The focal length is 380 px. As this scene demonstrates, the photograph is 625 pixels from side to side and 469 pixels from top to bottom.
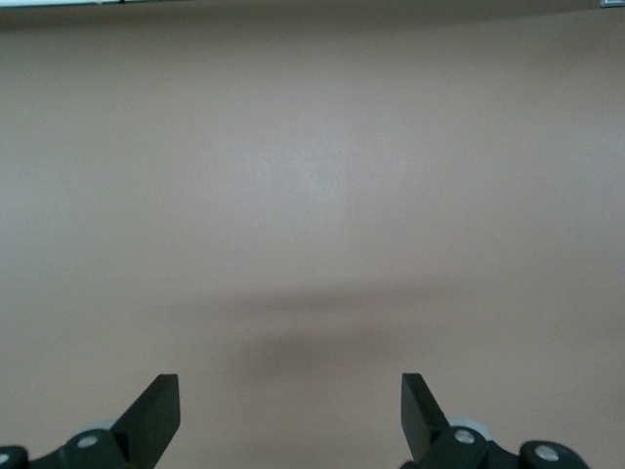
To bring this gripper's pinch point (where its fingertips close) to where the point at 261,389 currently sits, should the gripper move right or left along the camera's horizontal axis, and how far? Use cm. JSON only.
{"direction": "left", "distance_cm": 7.1}

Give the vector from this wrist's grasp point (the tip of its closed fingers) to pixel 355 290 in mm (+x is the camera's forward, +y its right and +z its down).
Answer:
(393, 70, 14)

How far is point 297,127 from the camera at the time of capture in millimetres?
550

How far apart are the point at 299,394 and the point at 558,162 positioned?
0.511 m

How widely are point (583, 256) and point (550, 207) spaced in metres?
0.088

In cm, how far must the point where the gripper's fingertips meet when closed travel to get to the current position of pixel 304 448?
47.5

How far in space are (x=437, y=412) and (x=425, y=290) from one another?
17.94 inches

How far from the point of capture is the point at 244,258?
0.556 meters

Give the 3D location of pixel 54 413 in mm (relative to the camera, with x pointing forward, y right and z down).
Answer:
(565, -394, 264)

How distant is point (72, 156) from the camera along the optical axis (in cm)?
55.3

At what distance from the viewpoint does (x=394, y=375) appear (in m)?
0.560

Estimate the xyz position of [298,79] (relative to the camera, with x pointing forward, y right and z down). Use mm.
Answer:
(548, -25, -231)

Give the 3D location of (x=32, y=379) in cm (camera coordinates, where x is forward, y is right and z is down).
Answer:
(56.4, -42.5, 21.2)

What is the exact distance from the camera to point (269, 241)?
0.555 m

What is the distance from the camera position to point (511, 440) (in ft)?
1.828

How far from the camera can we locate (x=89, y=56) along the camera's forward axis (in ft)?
1.802

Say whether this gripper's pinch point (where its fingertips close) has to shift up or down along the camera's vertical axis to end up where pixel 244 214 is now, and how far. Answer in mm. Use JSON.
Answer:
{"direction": "up", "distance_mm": 98}

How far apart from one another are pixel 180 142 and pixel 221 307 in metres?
0.250

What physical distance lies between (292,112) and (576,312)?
512 millimetres

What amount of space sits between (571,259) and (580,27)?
334 mm

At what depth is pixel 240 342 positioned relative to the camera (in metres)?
0.561

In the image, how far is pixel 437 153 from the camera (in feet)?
1.803
